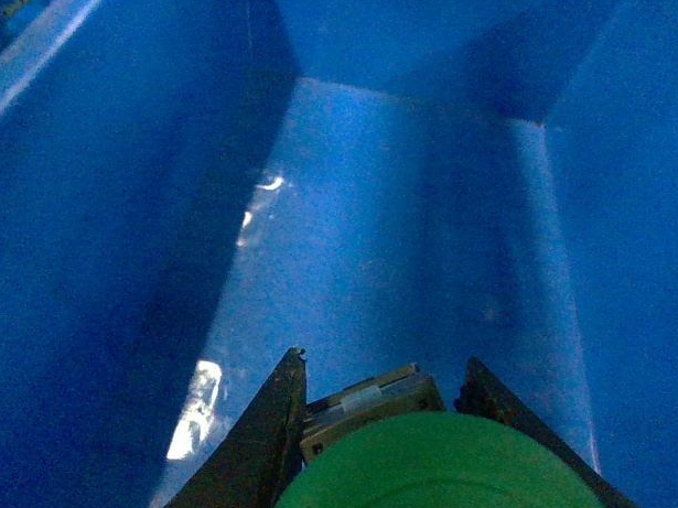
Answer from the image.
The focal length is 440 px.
Input: need distance the green button near (440, 473) to the surface at (560, 116)
[centimetres] Roughly is fine.
Output: 45 cm.
Input: I'd like the distance from the camera to the green button near (440, 473). [centimetres] Roughly is fine.
Output: 6 cm.
Input: Does the surface at (34, 76) or the surface at (431, 152) sit farther from the camera?
Output: The surface at (431, 152).
Input: Depth check: which is nearer the camera, the surface at (560, 116) or the surface at (381, 256)?
Output: The surface at (381, 256).
Input: Compared with the surface at (614, 80), is the surface at (107, 36) closer to the camera? (yes/no)
Output: Yes.
